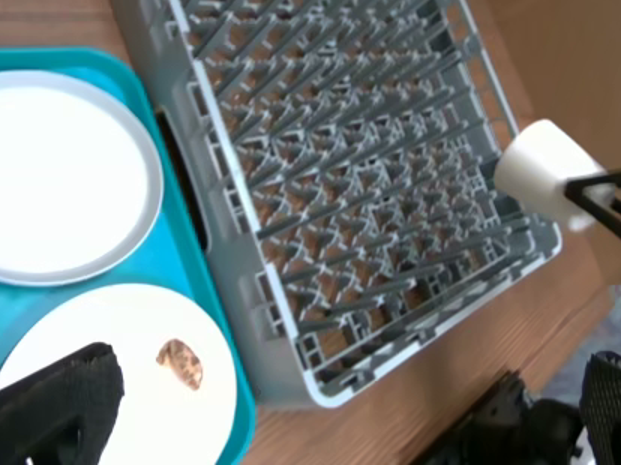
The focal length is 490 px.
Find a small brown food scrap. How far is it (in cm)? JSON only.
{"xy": [176, 357], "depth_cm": 43.0}
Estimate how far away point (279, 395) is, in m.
0.436
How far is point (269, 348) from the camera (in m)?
0.433
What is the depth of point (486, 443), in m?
0.539
